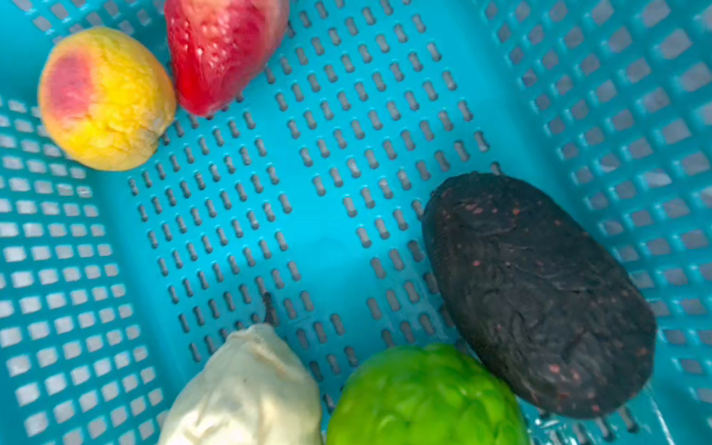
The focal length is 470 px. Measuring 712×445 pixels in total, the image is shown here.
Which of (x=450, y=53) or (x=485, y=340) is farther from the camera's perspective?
(x=450, y=53)

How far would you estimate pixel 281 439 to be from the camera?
6.68 inches

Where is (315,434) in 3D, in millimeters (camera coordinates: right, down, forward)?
(-16, 77, 182)

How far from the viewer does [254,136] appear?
0.242 meters

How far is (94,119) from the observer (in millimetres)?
189

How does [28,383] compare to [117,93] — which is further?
[117,93]

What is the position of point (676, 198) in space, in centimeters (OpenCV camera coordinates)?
(10.0, -0.6, 19.2)

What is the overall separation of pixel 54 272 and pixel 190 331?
7.6 centimetres

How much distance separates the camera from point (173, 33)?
0.203 metres

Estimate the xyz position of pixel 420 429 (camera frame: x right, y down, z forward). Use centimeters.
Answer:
(1.9, 6.4, 16.3)

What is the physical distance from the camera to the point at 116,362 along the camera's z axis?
0.192 metres

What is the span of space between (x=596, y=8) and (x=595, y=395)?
4.65 inches

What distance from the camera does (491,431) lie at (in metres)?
0.170

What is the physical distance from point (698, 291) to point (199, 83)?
0.648 ft

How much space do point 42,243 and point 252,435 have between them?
0.119m

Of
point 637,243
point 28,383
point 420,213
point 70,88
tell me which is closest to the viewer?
point 28,383

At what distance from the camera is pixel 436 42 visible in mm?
247

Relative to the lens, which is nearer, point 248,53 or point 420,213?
point 248,53

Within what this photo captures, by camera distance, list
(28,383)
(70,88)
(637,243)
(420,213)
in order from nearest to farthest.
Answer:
(28,383)
(70,88)
(637,243)
(420,213)

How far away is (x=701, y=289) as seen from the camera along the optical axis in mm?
196

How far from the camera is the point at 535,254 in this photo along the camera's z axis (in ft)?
0.608

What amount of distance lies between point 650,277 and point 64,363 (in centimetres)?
22.9

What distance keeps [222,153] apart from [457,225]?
0.393 feet
